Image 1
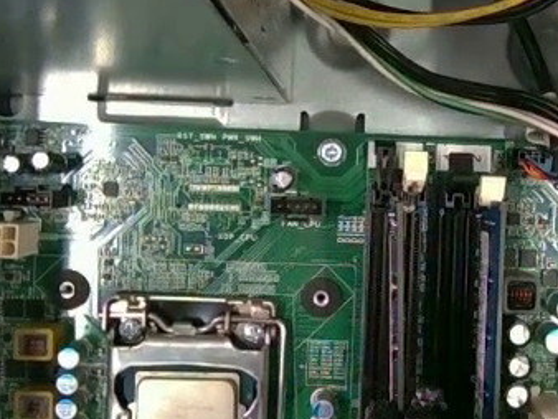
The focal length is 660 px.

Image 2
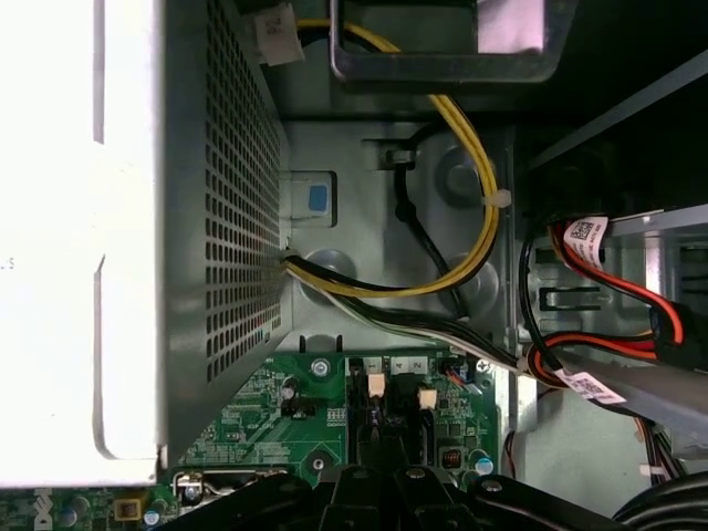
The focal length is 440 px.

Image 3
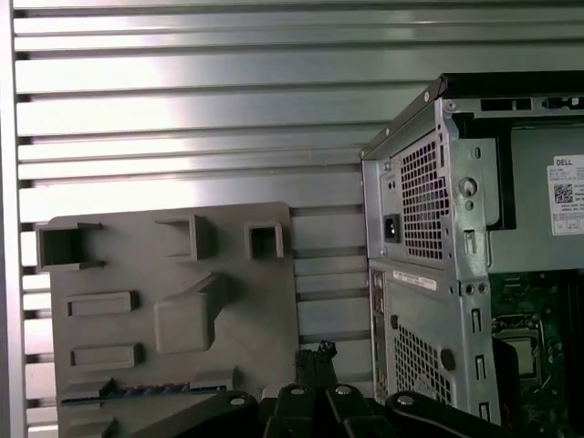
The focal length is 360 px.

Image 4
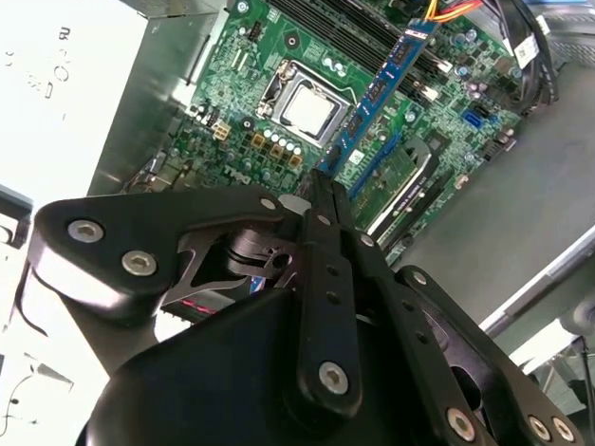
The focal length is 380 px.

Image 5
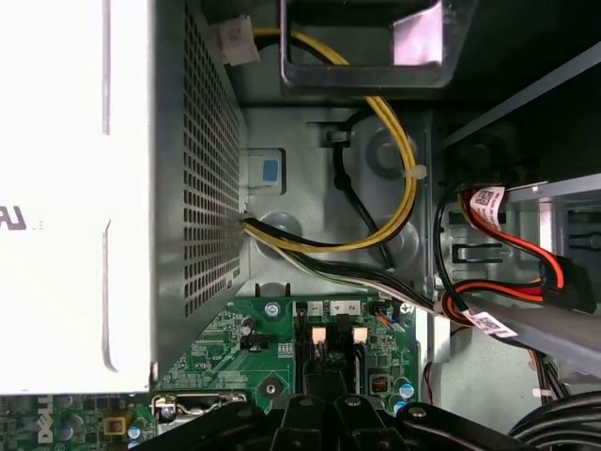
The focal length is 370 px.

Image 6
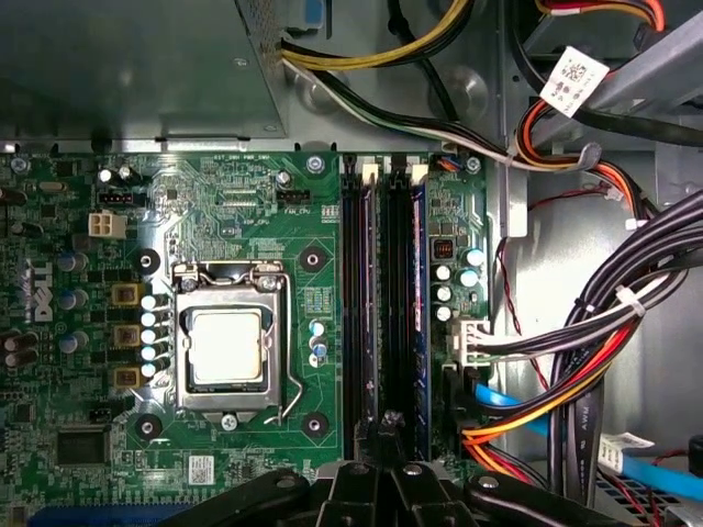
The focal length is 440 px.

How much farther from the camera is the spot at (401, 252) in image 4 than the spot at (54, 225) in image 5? 32.3cm.
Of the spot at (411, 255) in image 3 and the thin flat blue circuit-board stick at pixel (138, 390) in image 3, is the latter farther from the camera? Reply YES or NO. YES.
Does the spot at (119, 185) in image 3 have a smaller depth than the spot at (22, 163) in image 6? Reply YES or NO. NO.
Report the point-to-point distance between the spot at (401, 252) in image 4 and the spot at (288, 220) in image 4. 27.9cm.
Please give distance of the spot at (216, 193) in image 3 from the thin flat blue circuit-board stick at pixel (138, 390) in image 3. 18.4cm.
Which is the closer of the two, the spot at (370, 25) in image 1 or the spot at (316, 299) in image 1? The spot at (370, 25) in image 1.
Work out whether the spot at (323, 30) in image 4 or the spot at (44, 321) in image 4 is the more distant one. The spot at (323, 30) in image 4.
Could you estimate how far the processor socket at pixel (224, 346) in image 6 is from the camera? 19.1cm.
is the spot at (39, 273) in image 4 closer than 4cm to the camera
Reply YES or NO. NO.
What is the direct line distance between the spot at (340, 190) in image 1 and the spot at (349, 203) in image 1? 0.5cm.
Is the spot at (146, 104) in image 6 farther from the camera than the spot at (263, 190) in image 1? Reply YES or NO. NO.
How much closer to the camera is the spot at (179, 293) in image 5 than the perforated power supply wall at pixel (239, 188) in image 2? 2.4cm.
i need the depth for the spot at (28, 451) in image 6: 19.3cm.
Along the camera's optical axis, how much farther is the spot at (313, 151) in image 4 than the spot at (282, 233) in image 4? 20.7cm.
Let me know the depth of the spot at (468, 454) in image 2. 19.5cm.
